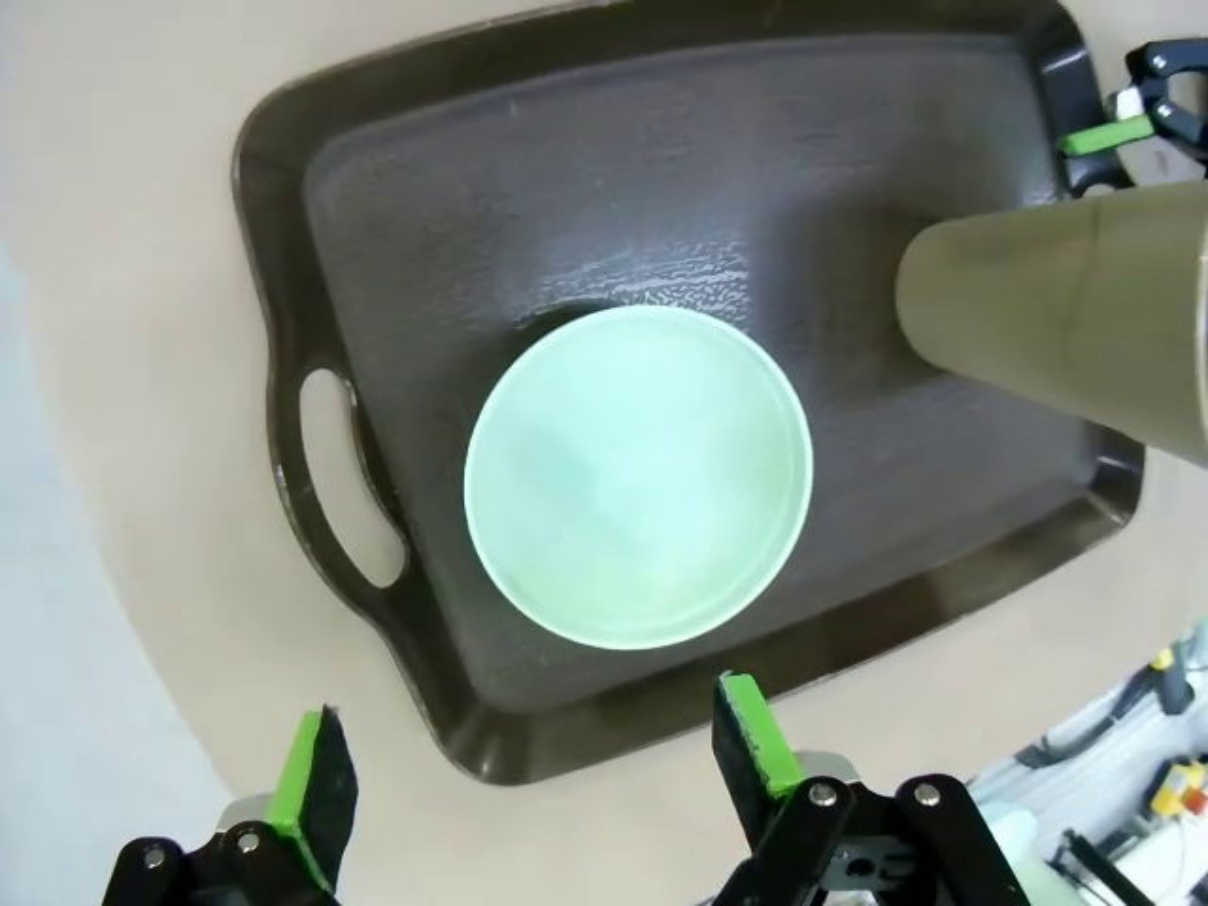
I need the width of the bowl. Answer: about 11.5 centimeters
